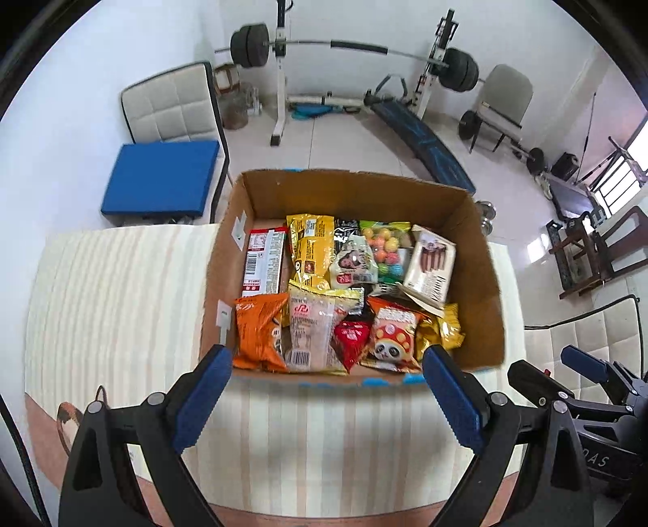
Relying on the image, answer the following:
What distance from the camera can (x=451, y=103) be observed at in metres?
1.452

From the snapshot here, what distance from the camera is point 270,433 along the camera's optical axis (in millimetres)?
274

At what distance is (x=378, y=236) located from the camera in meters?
0.332

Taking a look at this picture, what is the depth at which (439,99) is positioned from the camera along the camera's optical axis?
1.455 meters

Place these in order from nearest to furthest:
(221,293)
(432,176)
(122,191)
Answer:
(221,293) → (122,191) → (432,176)

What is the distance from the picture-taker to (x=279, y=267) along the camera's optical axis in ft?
1.085

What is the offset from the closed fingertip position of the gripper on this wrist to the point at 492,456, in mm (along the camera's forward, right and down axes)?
(-87, 48, 17)

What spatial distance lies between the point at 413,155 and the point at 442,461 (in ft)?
5.249

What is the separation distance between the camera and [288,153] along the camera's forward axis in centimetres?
130.5

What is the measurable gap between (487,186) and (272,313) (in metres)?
1.839

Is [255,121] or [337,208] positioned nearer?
[337,208]

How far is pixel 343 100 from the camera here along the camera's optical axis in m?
1.477

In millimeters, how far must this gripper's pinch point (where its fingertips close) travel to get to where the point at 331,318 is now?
145

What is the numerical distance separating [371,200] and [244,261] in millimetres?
201

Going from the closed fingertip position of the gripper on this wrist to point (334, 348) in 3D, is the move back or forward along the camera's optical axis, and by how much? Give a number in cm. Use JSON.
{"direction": "forward", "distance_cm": 16.3}

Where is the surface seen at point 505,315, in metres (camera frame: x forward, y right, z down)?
(0.361, 0.328, 0.074)

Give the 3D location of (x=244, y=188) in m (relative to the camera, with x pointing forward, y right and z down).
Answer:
(0.311, -0.109, -0.116)

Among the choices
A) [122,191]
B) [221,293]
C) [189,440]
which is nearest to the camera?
[189,440]

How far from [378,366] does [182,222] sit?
2.362 feet

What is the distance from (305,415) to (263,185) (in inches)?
12.21

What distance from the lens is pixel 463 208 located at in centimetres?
31.8

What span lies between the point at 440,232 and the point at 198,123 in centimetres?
87.3

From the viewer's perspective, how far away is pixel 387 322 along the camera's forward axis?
0.951 feet

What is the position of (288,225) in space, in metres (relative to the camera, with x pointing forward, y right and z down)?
(0.351, -0.054, -0.070)

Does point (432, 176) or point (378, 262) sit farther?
point (432, 176)

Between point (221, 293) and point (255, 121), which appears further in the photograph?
point (255, 121)

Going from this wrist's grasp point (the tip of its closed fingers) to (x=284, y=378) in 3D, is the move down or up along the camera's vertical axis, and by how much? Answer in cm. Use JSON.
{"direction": "down", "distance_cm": 7.1}
